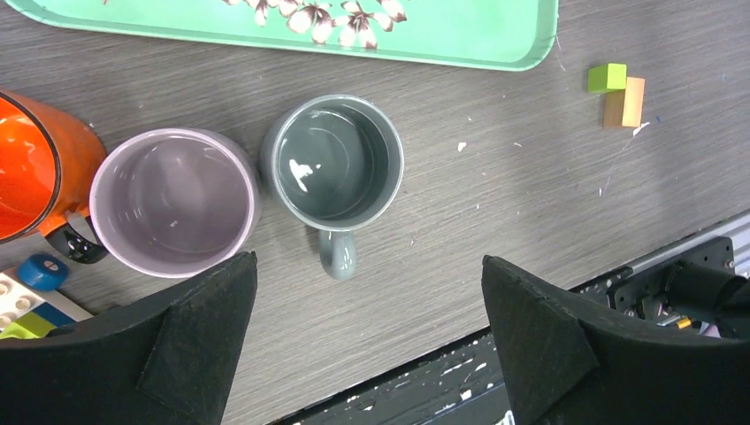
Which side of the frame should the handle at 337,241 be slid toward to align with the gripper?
Right

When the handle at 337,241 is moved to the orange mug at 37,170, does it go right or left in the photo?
Left

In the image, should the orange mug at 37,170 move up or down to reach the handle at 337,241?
Down

